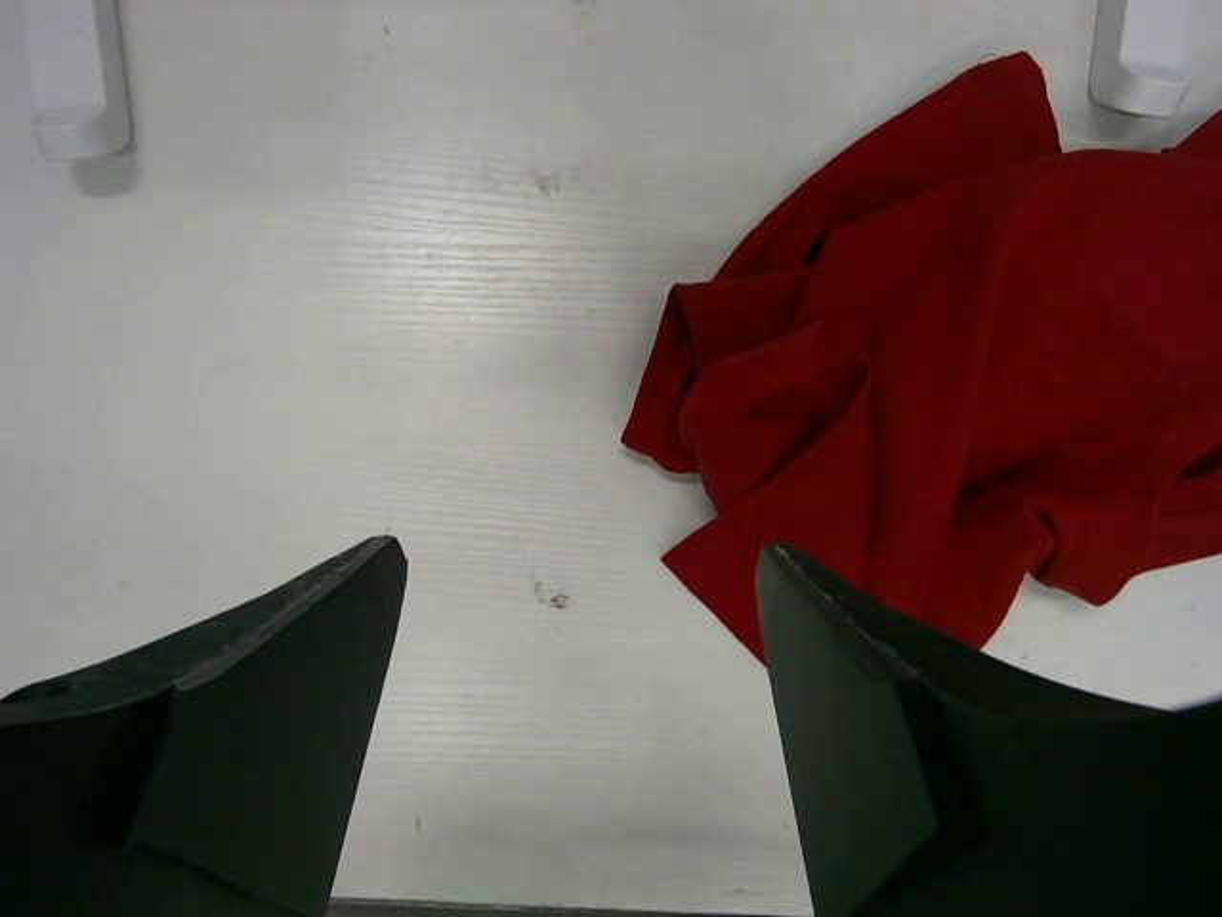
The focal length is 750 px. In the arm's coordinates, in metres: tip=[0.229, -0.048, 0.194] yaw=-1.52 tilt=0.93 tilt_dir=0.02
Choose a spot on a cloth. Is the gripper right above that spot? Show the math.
Cloth: at (944, 383)
Going straight down, the gripper lands at: (575, 526)
Offset right in the image ≈ 0.145 m
Offset up in the image ≈ 0.058 m
Image right, in the arm's axes = (cos(yaw), sin(yaw)) = (cos(-1.52), sin(-1.52)) = (0.051, -0.999)
Image up, in the arm's axes = (-sin(yaw), cos(yaw)) = (0.999, 0.051)
Move = offset right · image right + offset up · image up = 0.145 · (0.051, -0.999) + 0.058 · (0.999, 0.051) = (0.065, -0.142) m
Goal = tip + move = (0.229, -0.048) + (0.065, -0.142) = (0.294, -0.190) m
Distance to move = √(0.065² + (-0.142)²) = 0.156 m
Lined up (within 0.02 m)? 0.156 ≥ 0.02, so no
